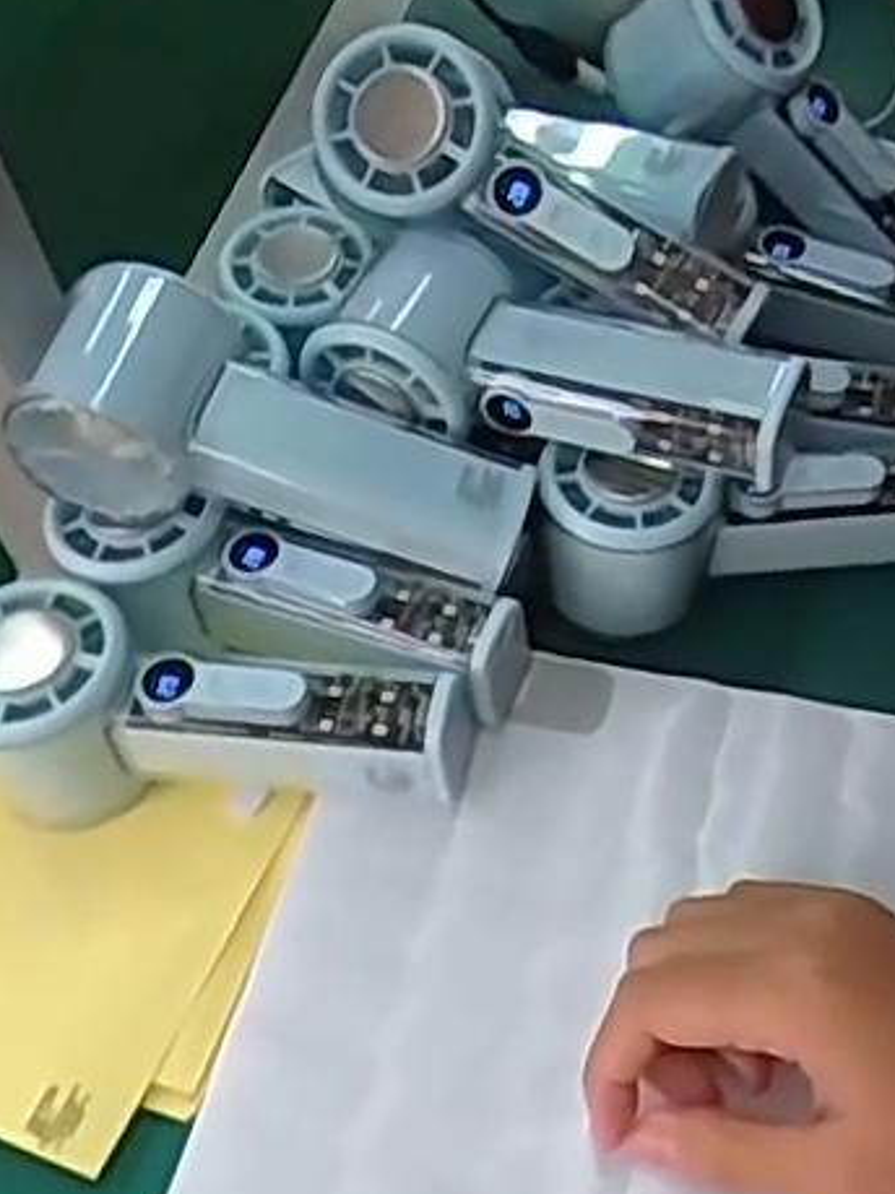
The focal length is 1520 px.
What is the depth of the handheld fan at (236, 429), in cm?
46.0
